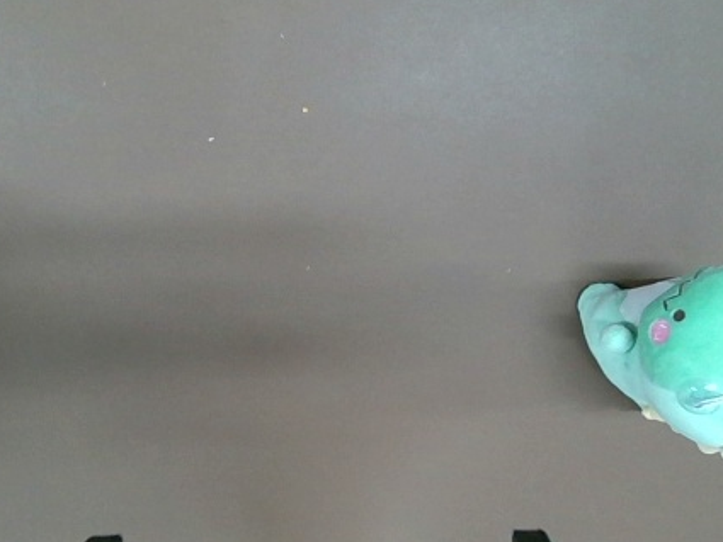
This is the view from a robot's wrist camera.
[request] How far does the spot at pixel column 303, row 143 lie from the point of view of this shot? Measure in centimeters.
[reply] 56.2
[request] Check if the spot at pixel column 528, row 38 is closer to camera than the spot at pixel column 21, row 488.
[reply] Yes
[request] Let me know whether the spot at pixel column 210, row 301 is farther from the camera than 90 cm.
[reply] No
[request] How far away from the viewer does the spot at pixel column 228, row 153 sit? Measure in centimeters.
[reply] 56.6
[request] Along the viewing direction, how far away is the spot at pixel column 67, row 274? Measure in centimeters.
[reply] 59.1
[request] Depth reading at the spot at pixel column 5, row 160? Measure in centimeters.
[reply] 57.1
[request] Estimate, in the real 3D scene, the distance from the spot at pixel column 528, row 38 to the spot at pixel column 21, row 488. Measure in centimeters.
[reply] 62.8
